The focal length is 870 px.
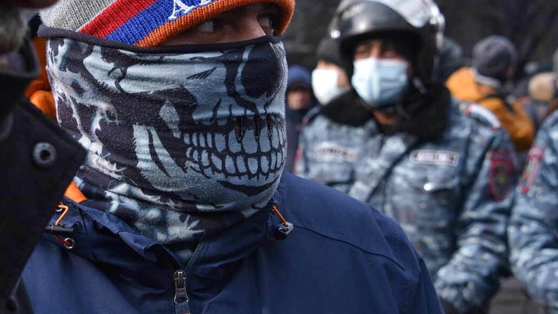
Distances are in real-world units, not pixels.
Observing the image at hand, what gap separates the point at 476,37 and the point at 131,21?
22935 millimetres

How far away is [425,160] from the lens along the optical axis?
4.13 m

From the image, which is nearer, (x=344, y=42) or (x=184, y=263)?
(x=184, y=263)

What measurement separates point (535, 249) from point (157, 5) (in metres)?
2.59

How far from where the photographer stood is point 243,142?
6.08 feet

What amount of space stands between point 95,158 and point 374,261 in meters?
0.65

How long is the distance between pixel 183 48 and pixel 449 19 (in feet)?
66.8

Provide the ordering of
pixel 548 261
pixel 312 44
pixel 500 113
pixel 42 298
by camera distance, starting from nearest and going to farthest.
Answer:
pixel 42 298 < pixel 548 261 < pixel 500 113 < pixel 312 44

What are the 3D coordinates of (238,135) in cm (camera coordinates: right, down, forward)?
(-9, -5, 186)

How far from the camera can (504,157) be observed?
13.8 ft

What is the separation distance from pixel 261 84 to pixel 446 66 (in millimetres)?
3679

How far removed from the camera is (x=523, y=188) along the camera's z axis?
13.4 feet

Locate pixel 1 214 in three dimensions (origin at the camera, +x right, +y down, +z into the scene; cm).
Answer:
(-42, 9, 130)

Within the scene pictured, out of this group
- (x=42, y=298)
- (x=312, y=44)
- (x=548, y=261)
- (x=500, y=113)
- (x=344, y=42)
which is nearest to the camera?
(x=42, y=298)

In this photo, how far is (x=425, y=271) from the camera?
200 cm

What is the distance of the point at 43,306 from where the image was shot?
5.48 feet

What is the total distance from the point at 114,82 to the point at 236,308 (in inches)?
20.9

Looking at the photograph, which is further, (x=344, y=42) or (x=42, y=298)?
(x=344, y=42)

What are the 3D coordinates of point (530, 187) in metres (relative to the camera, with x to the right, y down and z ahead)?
(1.15, 0.14, 4.06)

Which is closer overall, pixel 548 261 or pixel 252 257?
pixel 252 257

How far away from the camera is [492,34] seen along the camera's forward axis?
75.4 ft

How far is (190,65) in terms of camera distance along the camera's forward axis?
1811 millimetres

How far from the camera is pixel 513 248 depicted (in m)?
3.97
